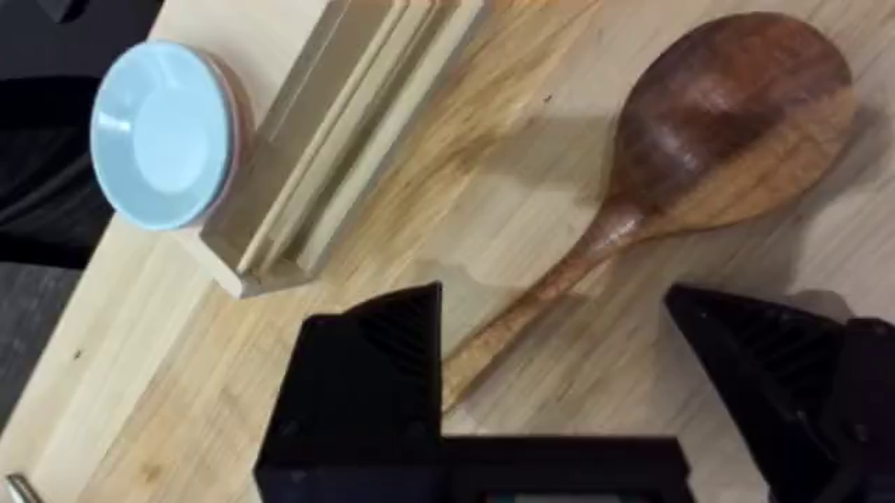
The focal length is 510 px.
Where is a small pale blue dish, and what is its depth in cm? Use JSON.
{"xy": [162, 125], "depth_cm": 22.0}
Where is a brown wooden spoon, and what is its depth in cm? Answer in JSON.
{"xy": [737, 112], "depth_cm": 18.4}
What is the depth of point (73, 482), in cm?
36.1
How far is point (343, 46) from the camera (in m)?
0.214
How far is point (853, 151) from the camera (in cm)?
18.3
